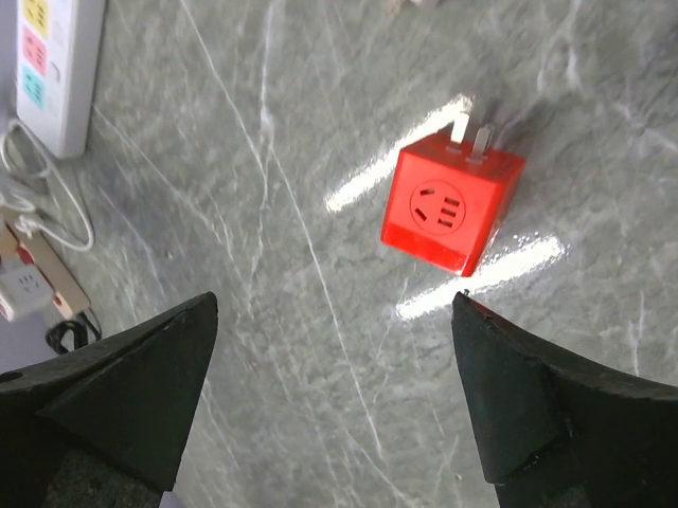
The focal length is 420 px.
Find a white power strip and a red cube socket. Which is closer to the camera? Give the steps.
White power strip: at (57, 31), depth ≈ 37.5 cm
Red cube socket: at (450, 196), depth ≈ 21.7 cm
Compare the depths: 21.7 < 37.5
Answer: red cube socket
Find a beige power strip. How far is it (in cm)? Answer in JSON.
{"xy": [71, 301], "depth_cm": 63.9}
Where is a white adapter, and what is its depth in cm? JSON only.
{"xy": [27, 291], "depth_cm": 59.7}
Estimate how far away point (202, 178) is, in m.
0.399
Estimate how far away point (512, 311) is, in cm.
29.1
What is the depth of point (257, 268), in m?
0.409
